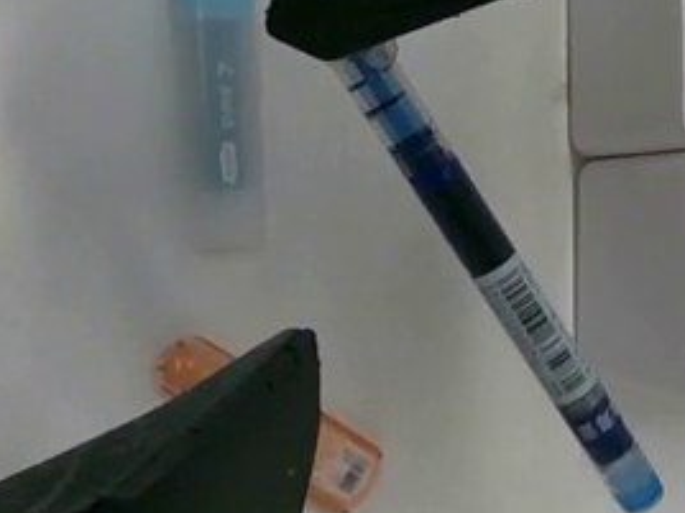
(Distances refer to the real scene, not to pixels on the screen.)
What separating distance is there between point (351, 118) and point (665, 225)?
120 millimetres

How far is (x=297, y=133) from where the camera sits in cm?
35.6

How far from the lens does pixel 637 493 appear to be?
0.616ft

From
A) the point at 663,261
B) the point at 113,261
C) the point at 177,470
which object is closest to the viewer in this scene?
the point at 177,470

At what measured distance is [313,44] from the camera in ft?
0.528

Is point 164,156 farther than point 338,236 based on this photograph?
No

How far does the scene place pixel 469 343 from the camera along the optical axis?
38.6 centimetres

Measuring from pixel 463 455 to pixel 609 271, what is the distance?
91 mm

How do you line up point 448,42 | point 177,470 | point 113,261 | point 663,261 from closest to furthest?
point 177,470 → point 113,261 → point 663,261 → point 448,42

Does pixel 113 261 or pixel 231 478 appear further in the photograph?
pixel 113 261

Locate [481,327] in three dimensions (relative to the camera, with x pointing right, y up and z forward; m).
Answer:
(0.054, -0.028, 0.388)

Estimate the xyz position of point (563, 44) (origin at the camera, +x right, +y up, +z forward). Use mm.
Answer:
(90, 87, 402)

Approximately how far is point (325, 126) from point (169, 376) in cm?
10.0

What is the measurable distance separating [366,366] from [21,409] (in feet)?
0.369

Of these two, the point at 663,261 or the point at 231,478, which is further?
the point at 663,261

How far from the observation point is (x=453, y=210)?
0.572 feet

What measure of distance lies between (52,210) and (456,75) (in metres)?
0.152

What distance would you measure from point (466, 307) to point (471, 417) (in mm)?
42

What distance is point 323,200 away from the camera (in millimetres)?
361

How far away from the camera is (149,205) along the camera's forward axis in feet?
1.104

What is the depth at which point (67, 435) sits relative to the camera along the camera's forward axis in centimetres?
32.8

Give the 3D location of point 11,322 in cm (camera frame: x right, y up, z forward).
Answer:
(-9.6, -1.9, 32.1)

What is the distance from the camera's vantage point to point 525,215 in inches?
15.57
